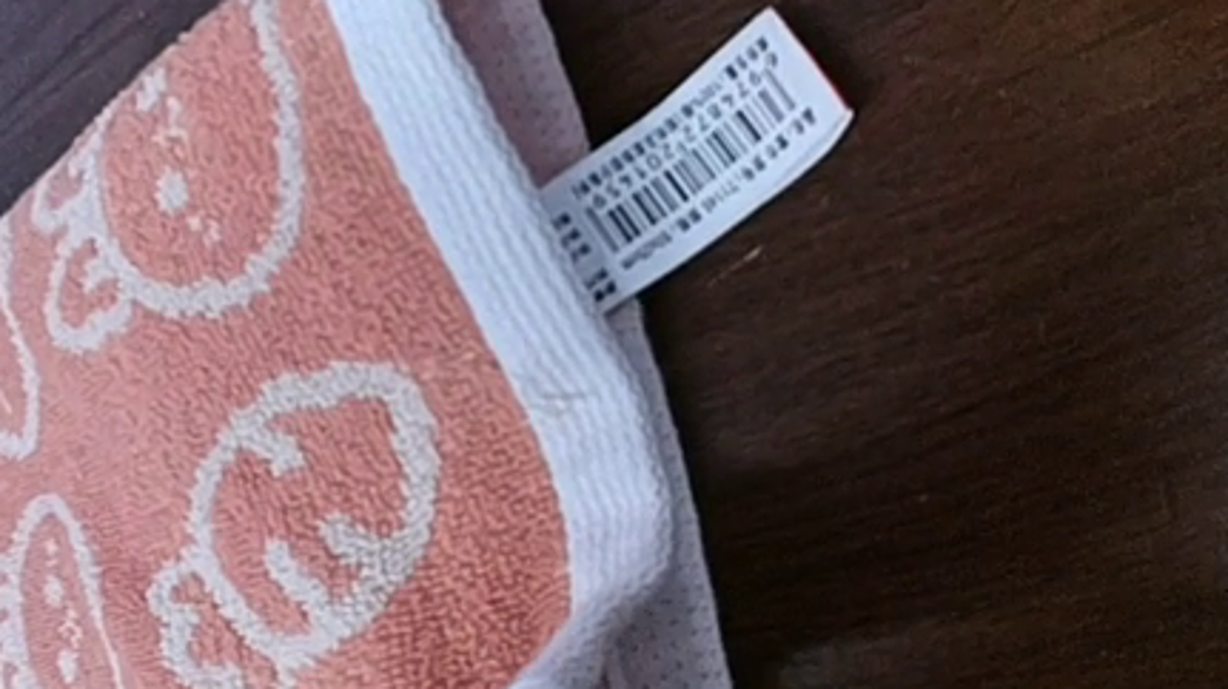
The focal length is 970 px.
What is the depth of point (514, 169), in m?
0.102
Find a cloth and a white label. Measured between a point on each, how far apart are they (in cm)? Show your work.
Cloth: at (260, 485), depth: about 12.2 cm
White label: at (753, 121), depth: about 10.0 cm
Offset in the image plane: about 7.3 cm
Depth offset = 12.2 - 10.0 = 2.2 cm
Distance = sqrt(offset in the image plane^2 + depth offset^2) = sqrt(7.3^2 + 2.2^2) = 7.6 cm
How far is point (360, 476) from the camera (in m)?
0.113
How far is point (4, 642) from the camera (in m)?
0.167
